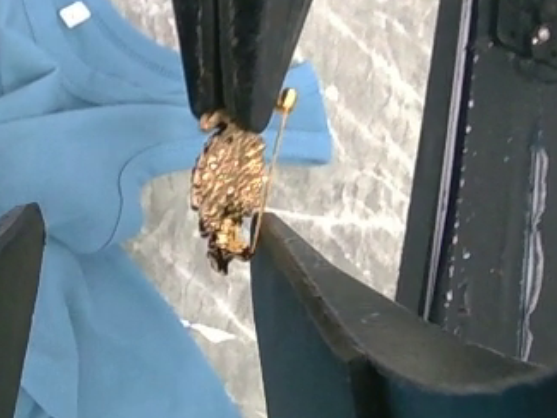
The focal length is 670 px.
Tell me the distance between the camera and the white neck label at (x=76, y=16).

37.3 cm.

Tell me the distance between the camera and pixel (x=482, y=113).

51.4 cm.

Tell me the distance between the camera and the brooch at (x=228, y=185).

12.1 cm.

Tell me the distance between the camera and pixel (x=172, y=280).

38.5 cm.

Tell me the distance between the camera and pixel (x=480, y=340).

47.7 cm.

Tell me the distance between the camera and pixel (x=297, y=398).

10.1 cm.

Hey, which is nearer the camera, pixel (x=386, y=175) or pixel (x=117, y=394)?

Pixel (x=117, y=394).

